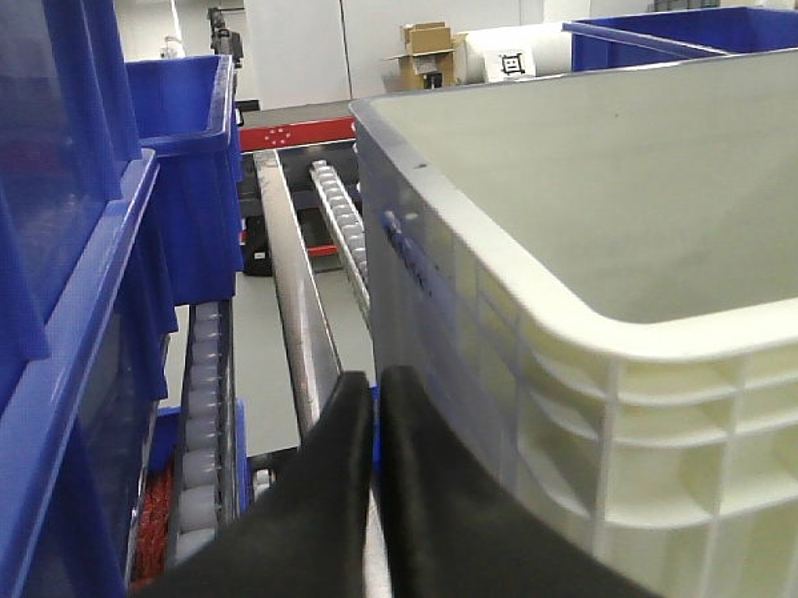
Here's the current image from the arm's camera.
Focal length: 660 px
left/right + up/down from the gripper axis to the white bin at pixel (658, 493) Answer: right: 67 millimeters, down: 38 millimeters
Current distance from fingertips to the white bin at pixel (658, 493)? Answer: 80 millimeters
